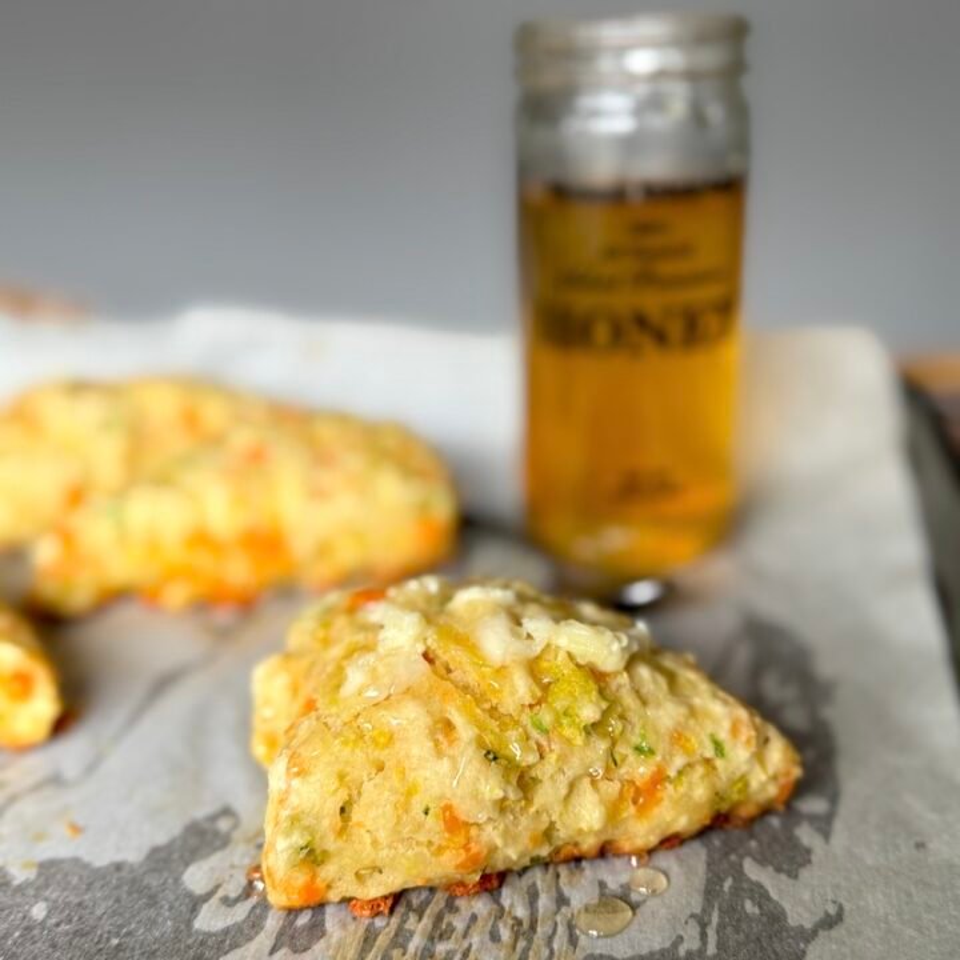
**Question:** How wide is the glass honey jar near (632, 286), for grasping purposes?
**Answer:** I'd say 54 mm.

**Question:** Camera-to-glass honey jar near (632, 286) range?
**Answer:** The depth is 469 mm.

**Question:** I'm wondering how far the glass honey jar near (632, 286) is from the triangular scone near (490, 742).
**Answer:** ~157 mm

